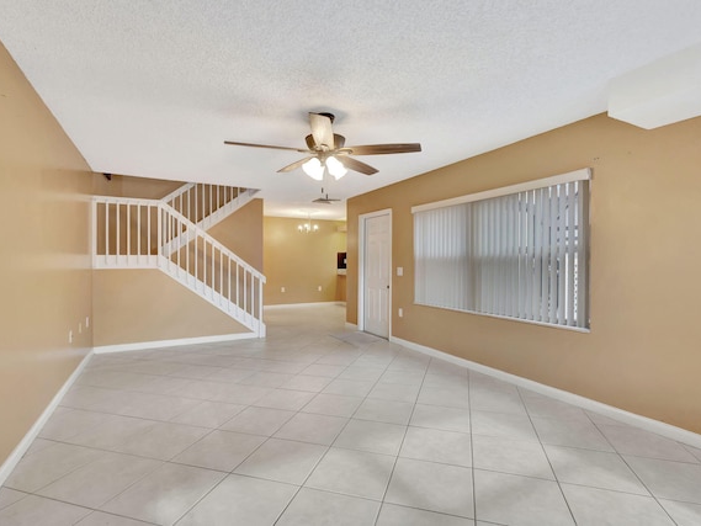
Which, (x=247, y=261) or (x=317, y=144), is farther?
(x=247, y=261)

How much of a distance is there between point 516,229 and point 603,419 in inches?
70.3

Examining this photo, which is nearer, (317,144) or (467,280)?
(317,144)

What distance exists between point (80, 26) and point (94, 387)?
319 centimetres

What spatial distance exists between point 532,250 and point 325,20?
2.67 metres

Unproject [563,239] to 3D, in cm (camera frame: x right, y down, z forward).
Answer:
(190, -21, 308)

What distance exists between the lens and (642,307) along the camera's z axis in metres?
2.59

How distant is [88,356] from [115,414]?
82.0 inches

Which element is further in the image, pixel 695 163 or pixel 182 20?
pixel 695 163

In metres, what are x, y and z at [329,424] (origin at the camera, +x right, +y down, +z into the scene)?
(-0.16, 1.24, 2.71)

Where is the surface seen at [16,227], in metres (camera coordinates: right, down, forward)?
(-2.09, -0.22, 2.26)

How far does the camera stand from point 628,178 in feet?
8.76

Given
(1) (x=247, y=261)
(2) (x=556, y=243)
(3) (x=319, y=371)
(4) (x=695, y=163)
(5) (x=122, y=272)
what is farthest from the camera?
(1) (x=247, y=261)

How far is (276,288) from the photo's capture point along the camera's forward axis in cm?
966

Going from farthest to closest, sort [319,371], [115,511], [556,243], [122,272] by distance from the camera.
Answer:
[122,272] > [319,371] > [556,243] > [115,511]

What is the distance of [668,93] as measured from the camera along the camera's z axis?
2087mm

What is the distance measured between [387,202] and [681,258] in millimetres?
3806

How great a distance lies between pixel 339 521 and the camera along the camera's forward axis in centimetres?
168

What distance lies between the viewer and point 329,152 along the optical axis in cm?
294

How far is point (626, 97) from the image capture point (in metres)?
2.29

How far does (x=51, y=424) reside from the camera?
2.74 m

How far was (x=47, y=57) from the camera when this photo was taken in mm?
2216

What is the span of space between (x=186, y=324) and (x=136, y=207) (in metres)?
2.07
